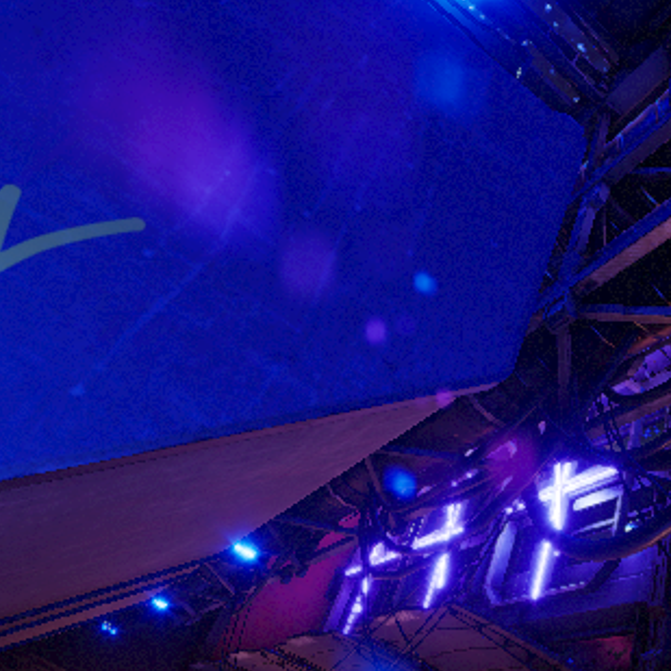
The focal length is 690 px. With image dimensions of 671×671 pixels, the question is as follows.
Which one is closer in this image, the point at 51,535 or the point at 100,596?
the point at 51,535

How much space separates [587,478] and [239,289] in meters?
16.0

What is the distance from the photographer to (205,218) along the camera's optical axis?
369 centimetres

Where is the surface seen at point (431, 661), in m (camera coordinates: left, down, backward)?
(-2.19, 7.32, -15.07)

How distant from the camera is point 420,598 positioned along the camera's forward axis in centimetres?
2430

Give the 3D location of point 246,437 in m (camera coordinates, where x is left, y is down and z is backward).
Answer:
(0.40, 0.49, -3.36)

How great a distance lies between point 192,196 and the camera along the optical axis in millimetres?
3717

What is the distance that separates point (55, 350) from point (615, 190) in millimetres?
8641

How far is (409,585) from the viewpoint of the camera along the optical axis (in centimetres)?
2364

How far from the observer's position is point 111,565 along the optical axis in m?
6.54

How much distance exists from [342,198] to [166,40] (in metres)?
1.29

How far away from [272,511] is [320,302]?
3.53m

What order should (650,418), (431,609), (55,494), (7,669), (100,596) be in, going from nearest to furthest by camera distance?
1. (55,494)
2. (100,596)
3. (431,609)
4. (650,418)
5. (7,669)

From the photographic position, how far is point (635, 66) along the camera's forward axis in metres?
9.93

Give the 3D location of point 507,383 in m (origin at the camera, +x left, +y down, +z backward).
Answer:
(-2.43, 0.68, -9.45)

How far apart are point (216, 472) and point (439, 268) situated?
182 centimetres

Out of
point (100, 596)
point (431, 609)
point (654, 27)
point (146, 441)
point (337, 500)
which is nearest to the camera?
point (146, 441)

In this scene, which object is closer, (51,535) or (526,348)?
(51,535)

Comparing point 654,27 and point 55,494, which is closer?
point 55,494

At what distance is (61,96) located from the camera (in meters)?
3.65

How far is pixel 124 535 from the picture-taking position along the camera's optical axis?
5.23 metres

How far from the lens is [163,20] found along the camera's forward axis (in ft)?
13.7

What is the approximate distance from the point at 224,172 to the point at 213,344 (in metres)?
1.03
